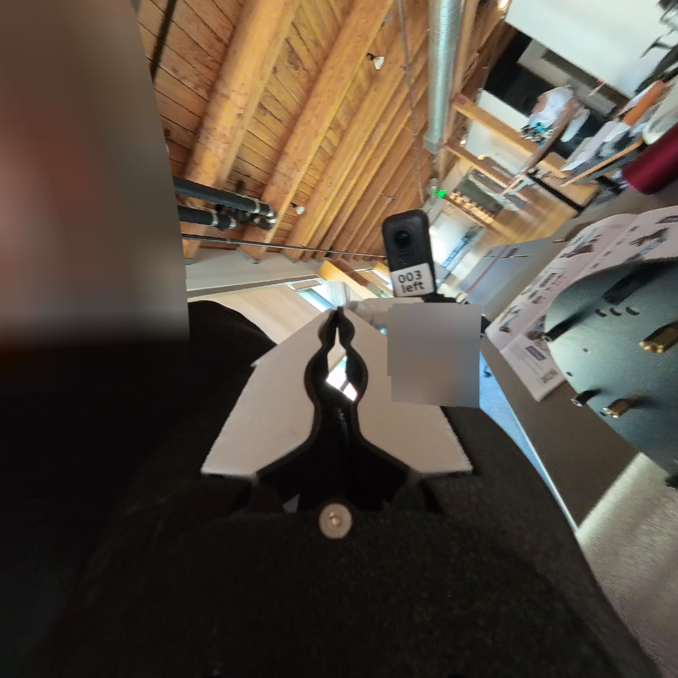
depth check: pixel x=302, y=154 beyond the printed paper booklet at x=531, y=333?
Yes
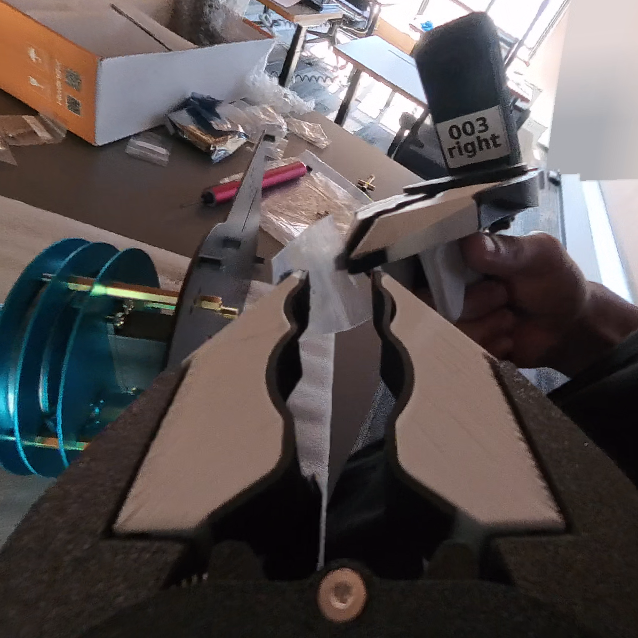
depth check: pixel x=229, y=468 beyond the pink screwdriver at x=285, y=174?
No
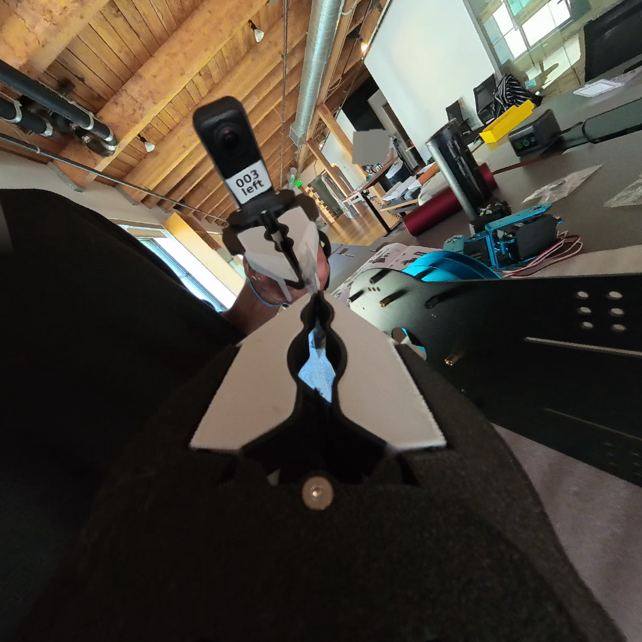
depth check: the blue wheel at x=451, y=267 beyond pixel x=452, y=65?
No
